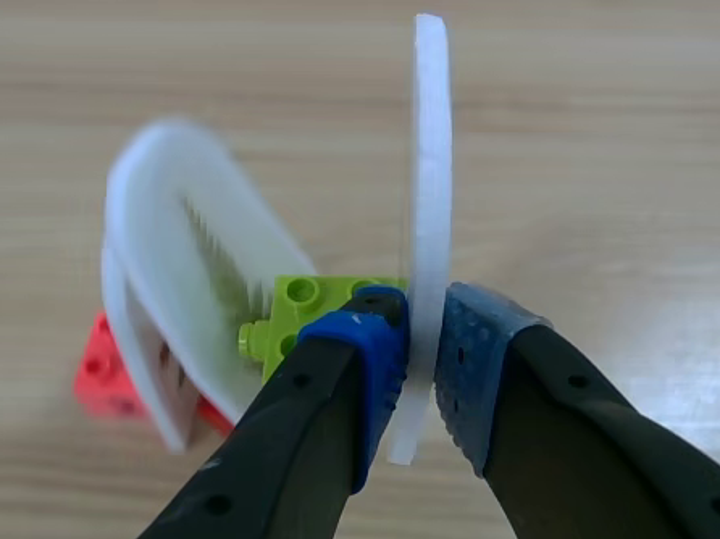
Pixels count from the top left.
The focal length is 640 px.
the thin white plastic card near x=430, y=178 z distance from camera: 131 mm.
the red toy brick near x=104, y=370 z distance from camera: 209 mm.
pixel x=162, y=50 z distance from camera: 341 mm.
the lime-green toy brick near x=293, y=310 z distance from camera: 196 mm.
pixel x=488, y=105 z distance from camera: 319 mm.
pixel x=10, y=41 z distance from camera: 345 mm.
